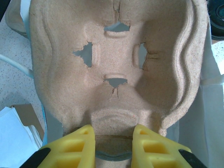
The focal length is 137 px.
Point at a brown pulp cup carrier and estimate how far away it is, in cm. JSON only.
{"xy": [115, 59], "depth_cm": 10.7}
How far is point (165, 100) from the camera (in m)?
0.091
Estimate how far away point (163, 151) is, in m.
0.063
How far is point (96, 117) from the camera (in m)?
0.087
